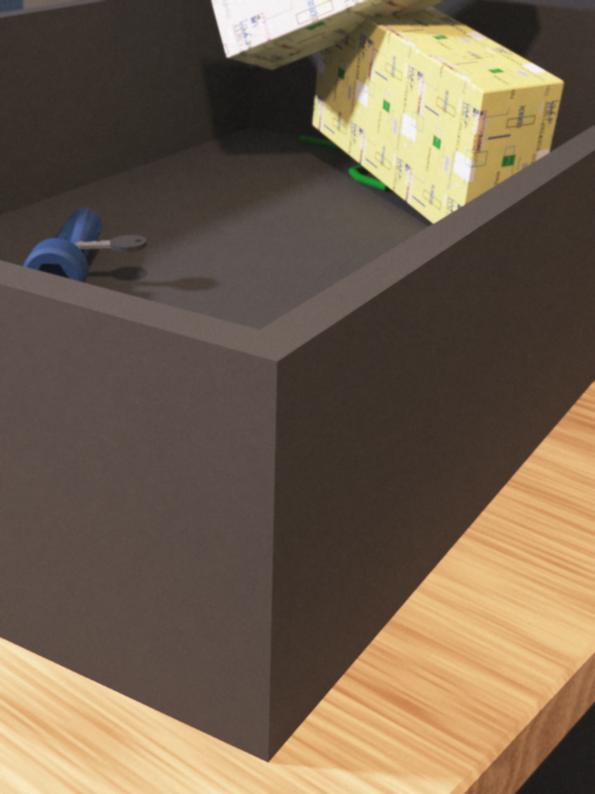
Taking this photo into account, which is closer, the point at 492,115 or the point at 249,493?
the point at 249,493

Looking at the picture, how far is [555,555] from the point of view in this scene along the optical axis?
0.40 metres

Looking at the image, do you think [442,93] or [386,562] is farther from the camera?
[442,93]

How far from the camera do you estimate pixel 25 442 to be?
0.31m

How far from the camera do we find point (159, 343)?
27.1cm

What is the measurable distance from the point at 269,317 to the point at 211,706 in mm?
294

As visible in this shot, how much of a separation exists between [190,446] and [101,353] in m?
0.03

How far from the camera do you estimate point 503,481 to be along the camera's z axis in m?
0.44

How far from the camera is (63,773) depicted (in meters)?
0.30

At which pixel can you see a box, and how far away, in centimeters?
[434, 108], 67.9 centimeters

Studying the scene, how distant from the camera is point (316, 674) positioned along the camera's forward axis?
32.3 centimetres

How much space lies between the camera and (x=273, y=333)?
0.881 ft

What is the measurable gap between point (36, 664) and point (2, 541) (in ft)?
0.13

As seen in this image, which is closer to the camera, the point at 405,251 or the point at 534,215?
the point at 405,251

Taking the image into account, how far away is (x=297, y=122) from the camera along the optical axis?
0.91m

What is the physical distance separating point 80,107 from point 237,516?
53.7 cm

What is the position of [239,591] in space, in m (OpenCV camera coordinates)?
(-0.015, 0.049, 0.289)

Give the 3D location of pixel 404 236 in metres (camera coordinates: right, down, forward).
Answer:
(0.066, -0.099, 0.699)
